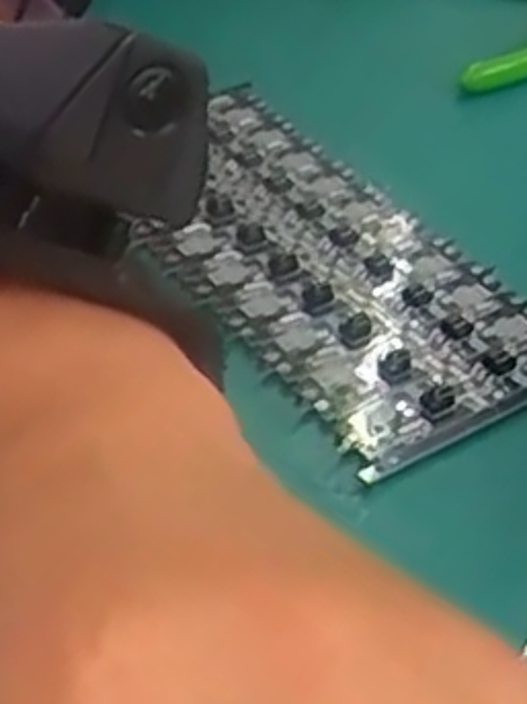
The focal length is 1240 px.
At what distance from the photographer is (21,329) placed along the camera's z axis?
8.14 inches

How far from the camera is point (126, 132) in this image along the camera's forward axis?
19.2 centimetres

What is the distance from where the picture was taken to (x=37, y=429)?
181 millimetres

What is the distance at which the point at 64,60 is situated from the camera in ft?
0.634

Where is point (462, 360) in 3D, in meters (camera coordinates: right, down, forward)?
(0.050, 0.002, 0.319)

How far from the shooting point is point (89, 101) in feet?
0.623

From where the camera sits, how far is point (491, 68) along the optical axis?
0.432 metres

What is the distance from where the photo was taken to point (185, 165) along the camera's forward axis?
0.202m

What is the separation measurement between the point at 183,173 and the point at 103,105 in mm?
19

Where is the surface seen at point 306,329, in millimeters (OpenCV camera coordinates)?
(11, -6, 325)

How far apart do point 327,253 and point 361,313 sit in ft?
0.094

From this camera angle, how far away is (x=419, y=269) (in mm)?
347

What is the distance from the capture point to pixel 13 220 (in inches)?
7.85

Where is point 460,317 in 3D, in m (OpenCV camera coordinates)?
(0.052, -0.010, 0.331)
